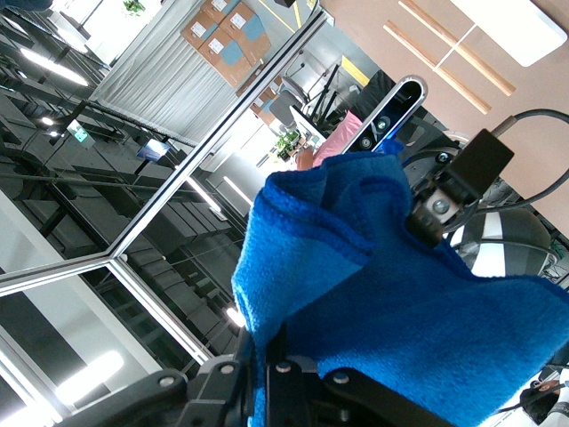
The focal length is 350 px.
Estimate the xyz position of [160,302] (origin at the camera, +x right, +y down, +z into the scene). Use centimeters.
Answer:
(-45.1, 31.4, 122.5)

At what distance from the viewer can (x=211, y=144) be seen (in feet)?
3.84

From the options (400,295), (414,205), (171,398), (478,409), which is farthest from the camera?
(414,205)

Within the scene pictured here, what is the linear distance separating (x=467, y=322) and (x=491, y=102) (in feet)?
2.66

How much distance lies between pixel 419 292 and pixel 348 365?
0.158ft

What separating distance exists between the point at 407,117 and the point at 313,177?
179mm

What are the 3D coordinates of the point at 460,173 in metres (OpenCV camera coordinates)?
(0.099, -0.024, 0.196)

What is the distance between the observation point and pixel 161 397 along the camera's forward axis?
0.334 feet

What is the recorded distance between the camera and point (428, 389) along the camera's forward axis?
5.05 inches

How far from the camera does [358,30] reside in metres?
1.02

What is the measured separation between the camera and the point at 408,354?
13.4cm

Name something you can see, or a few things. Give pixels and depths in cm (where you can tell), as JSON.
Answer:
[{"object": "towel", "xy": [400, 311], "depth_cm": 14.9}, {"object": "tray", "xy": [516, 27]}]

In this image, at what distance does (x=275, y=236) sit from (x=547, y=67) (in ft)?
2.26

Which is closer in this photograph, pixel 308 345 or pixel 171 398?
pixel 171 398

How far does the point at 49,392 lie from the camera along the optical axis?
2.359 ft

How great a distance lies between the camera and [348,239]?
0.14 metres

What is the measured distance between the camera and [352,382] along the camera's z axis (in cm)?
10.6

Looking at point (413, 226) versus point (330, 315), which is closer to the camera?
point (330, 315)
